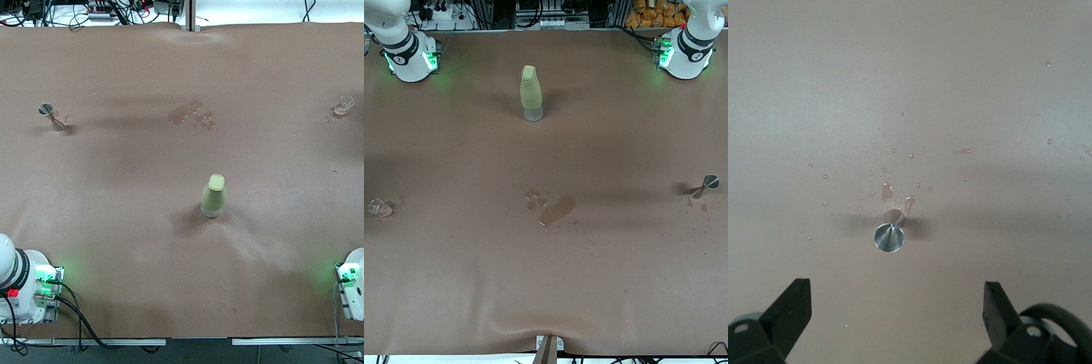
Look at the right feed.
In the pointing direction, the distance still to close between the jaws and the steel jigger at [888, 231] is 30.9 cm.
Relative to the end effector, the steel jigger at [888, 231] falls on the left.
